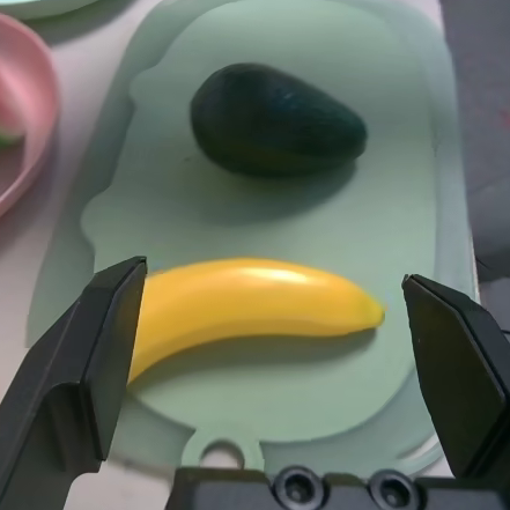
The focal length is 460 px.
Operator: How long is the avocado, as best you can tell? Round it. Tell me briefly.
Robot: Estimated 4 inches.
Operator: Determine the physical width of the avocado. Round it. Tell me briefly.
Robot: 2 inches, roughly.
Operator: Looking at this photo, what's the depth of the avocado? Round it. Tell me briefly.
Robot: Estimated at 8 inches.
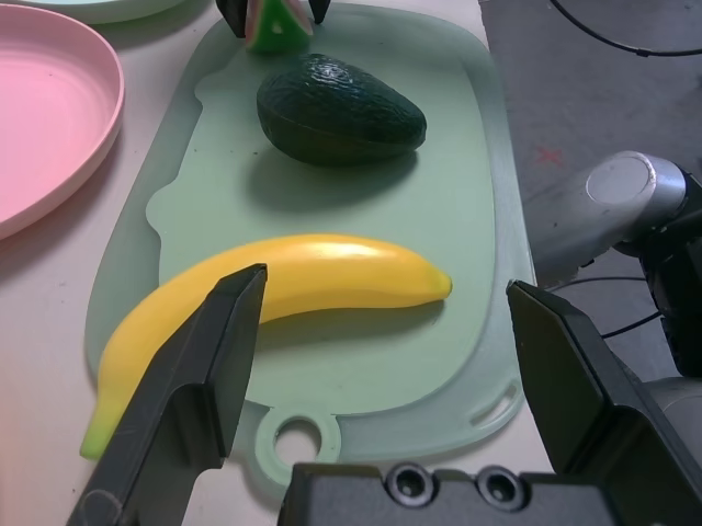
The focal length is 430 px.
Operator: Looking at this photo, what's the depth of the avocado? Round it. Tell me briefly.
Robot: Estimated at 8 inches.
